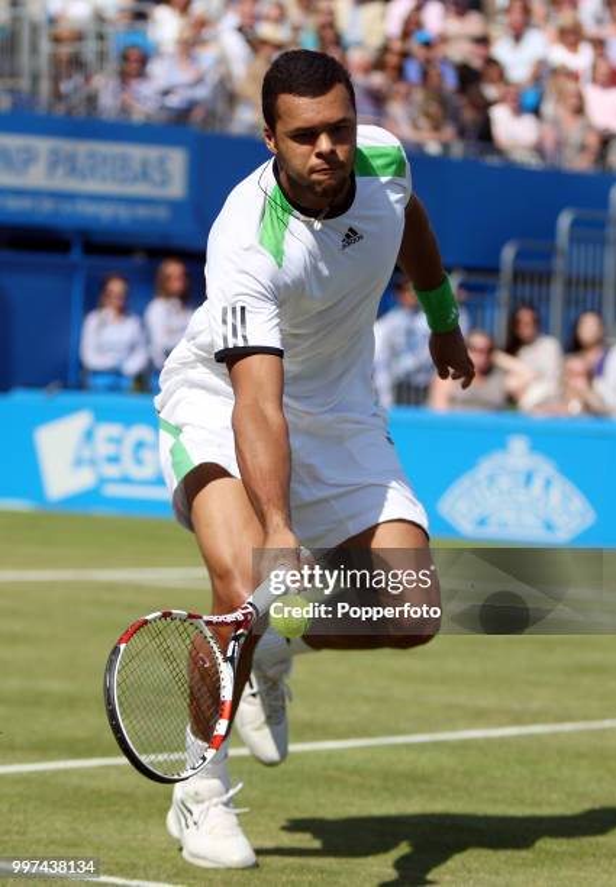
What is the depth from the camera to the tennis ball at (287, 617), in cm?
540.6
